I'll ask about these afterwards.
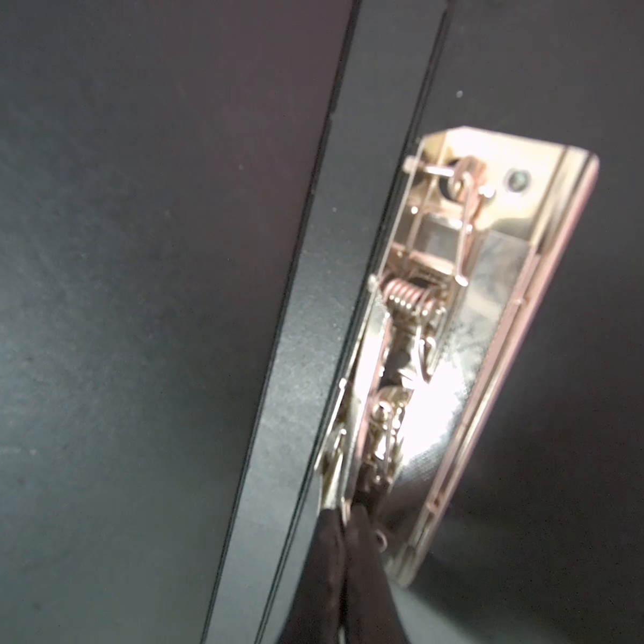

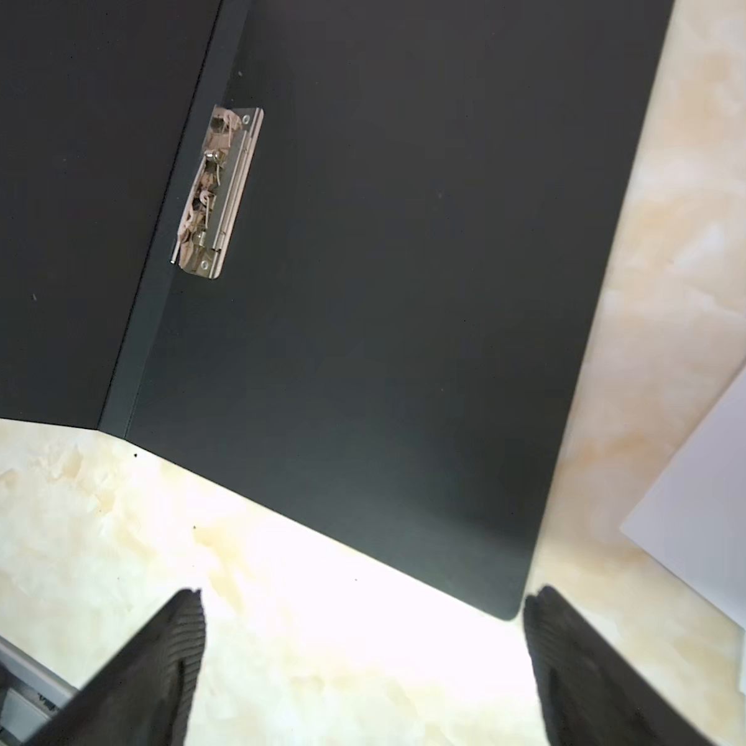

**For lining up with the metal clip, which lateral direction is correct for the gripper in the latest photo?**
left

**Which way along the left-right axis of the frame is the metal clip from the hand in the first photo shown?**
right

